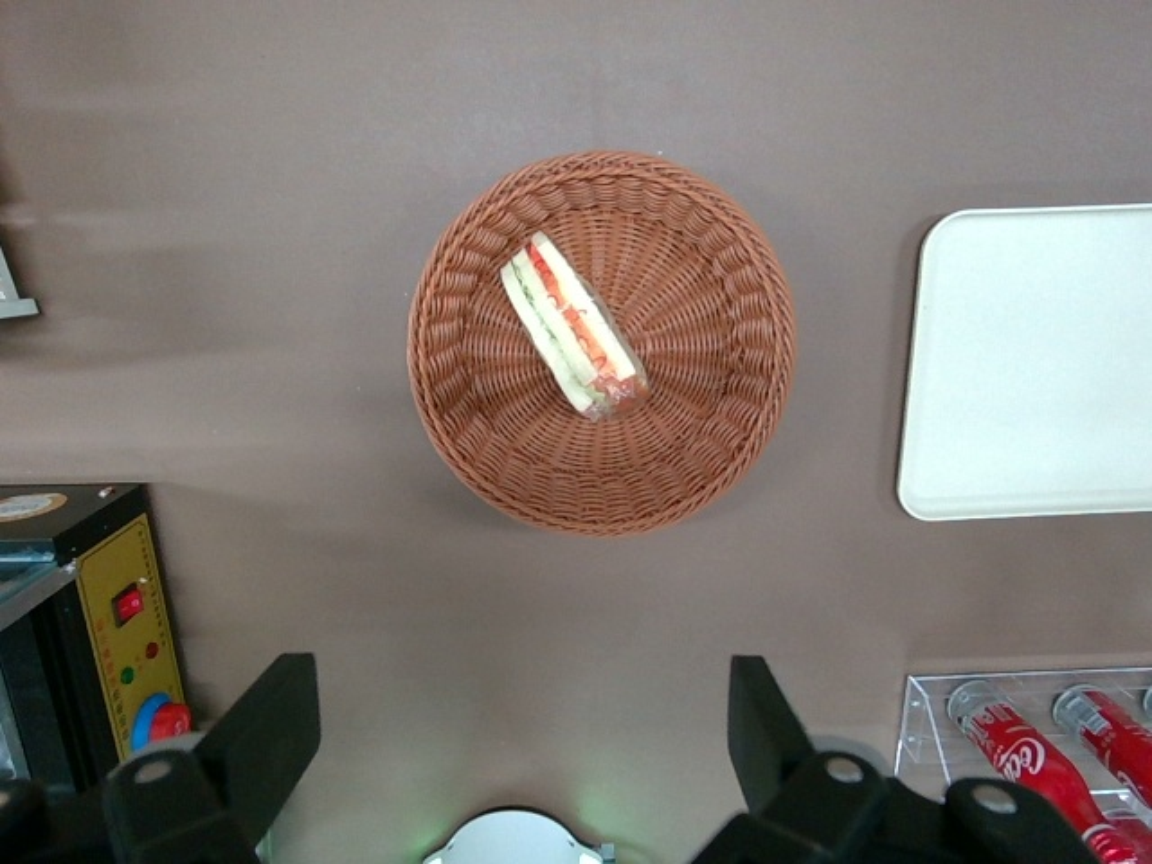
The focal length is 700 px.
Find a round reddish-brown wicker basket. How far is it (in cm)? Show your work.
Position in the image: (686, 270)
Edges: (409, 343), (792, 343)
Size in pixels = 792 - 409 = 383 px
Real size: about 28.8 cm
Depth = focal length * real size / size in pixels = 700 * 28.8 / 383 = 52.6 cm
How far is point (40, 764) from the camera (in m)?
0.516
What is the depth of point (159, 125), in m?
0.525
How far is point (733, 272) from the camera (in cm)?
53.6
